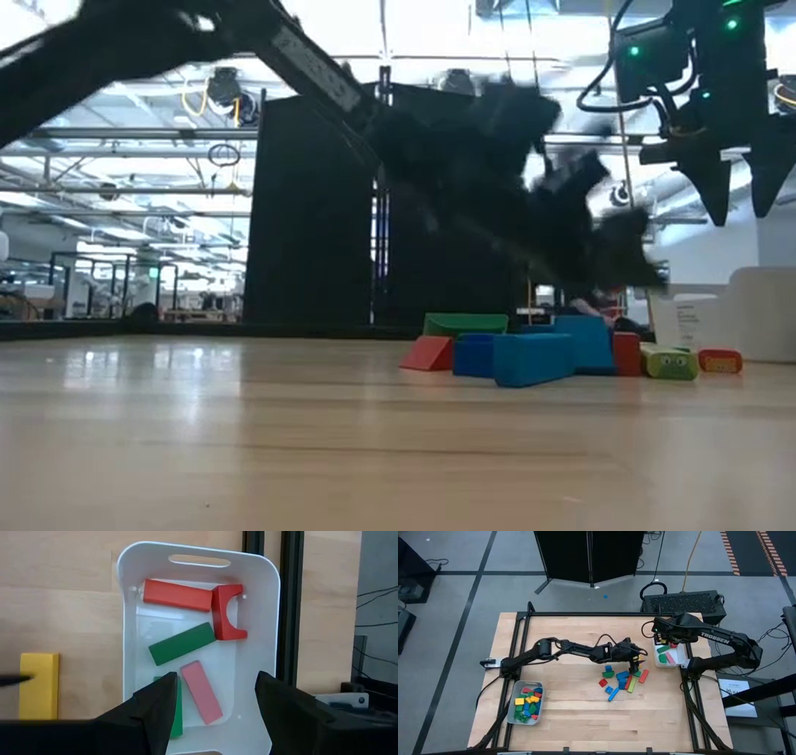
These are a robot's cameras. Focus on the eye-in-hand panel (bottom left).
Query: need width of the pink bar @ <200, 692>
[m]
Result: 0.025 m
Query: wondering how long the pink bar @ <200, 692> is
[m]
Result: 0.077 m
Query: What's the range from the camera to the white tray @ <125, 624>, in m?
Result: 0.180 m
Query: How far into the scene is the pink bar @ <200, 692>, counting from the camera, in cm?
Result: 23.7 cm
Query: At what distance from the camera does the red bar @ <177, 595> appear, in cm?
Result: 22.6 cm
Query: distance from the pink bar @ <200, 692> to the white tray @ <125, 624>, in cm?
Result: 11.6 cm
